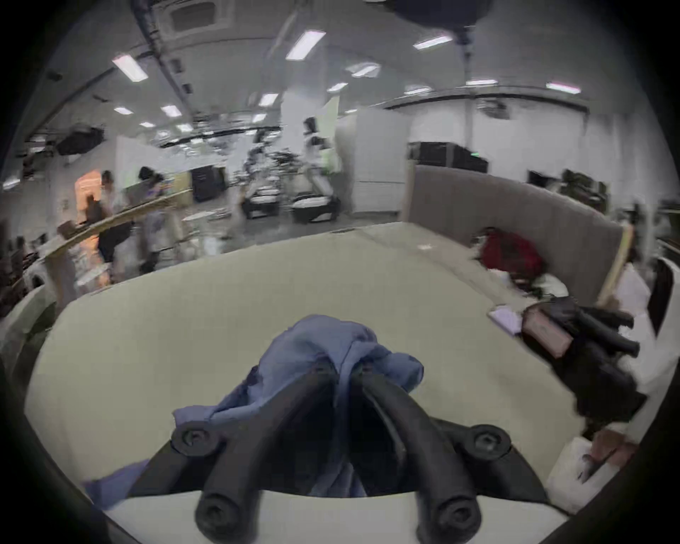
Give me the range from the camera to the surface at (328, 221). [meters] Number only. 2.88
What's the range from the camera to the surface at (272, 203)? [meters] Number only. 3.19
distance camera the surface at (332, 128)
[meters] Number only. 2.87
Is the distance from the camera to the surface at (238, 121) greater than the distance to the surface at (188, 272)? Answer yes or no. Yes.
